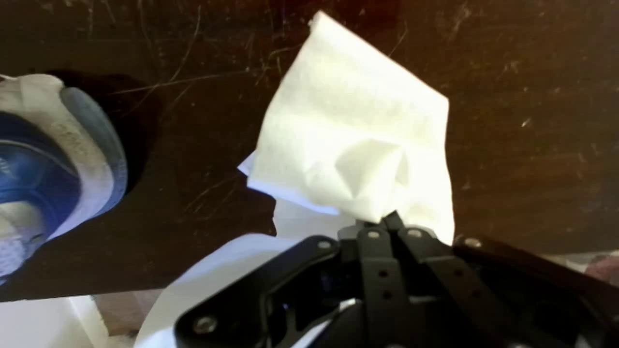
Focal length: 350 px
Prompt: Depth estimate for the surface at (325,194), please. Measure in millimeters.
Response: Approximately 144 mm.

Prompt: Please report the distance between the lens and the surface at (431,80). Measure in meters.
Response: Looks like 0.205 m.

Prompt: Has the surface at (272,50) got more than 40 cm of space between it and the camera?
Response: No

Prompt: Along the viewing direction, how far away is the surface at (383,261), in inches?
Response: Around 4.1 in.

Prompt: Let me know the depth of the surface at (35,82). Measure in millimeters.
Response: 185 mm.

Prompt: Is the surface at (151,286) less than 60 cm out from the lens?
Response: Yes

